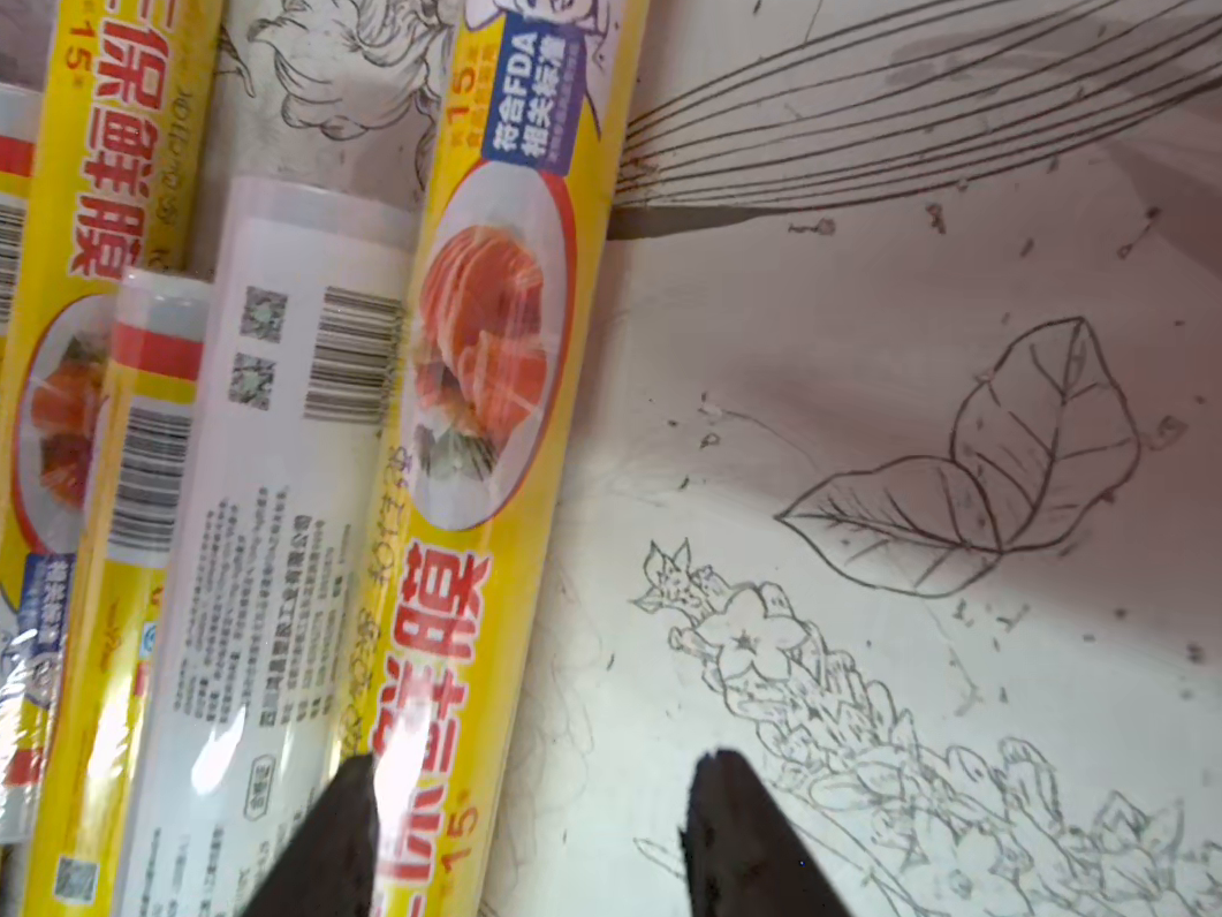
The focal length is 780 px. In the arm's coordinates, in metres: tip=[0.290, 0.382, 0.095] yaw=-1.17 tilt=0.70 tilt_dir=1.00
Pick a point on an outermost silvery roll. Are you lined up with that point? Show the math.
Outermost silvery roll: pixel (309, 282)
Where the gripper would land if lowered straight down: (706, 644)
Gap right in the picture: about -0.073 m
Gap up in the picture: about 0.072 m
Picture right, in the arm's axes = (cos(yaw), sin(yaw)) = (cos(-1.17), sin(-1.17)) = (0.390, -0.921)
Picture up, in the arm's axes = (-sin(yaw), cos(yaw)) = (0.921, 0.390)
Move = gap right * picture right + gap up * picture up = -0.073 * (0.390, -0.921) + 0.072 * (0.921, 0.390) = (0.038, 0.095) m
Goal = tip + move = (0.290, 0.382) + (0.038, 0.095) = (0.328, 0.477) m
Length of the move = sqrt(0.038^2 + 0.095^2) = 0.102 m
Lined up (within 0.02 m)? 0.102 >= 0.02, so no
